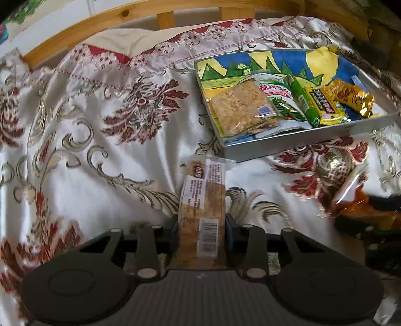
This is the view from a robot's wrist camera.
How far is the floral bedspread seen at (100, 140) from me, looking through this camera?
[A] 40 cm
[B] 26 cm
B
Checking: how far is the long cracker packet seen at (204, 208) from my camera right now?
[A] 15 cm
[B] 7 cm
A
Is the camera more than 44 cm away from the point at (323, 156)?
[A] No
[B] Yes
A
dist the floral bedspread seen at (100, 140) to the long cracker packet seen at (204, 208)?
[A] 14 cm
[B] 21 cm
[C] 54 cm
[D] 34 cm
B
Tell me if the point at (170, 218) is nearer to the camera than 40 cm.
[A] No
[B] Yes
B
distance from camera to the point at (183, 29)?
[A] 25 cm
[B] 16 cm
[C] 11 cm
[D] 37 cm
D
Range to the point at (235, 73)?
[A] 233 cm
[B] 64 cm
[C] 33 cm
[D] 122 cm
C
